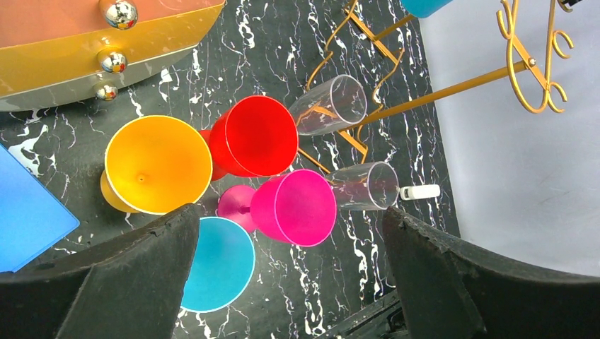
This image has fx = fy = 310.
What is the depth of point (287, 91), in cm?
53.7
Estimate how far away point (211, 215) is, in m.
0.438
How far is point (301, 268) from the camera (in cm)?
51.5
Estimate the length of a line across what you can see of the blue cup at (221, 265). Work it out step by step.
True size ≈ 7.9 cm
Endpoints: (211, 310), (232, 221)
Apparent size = √((232 - 211)² + (310 - 221)²) = 91 px
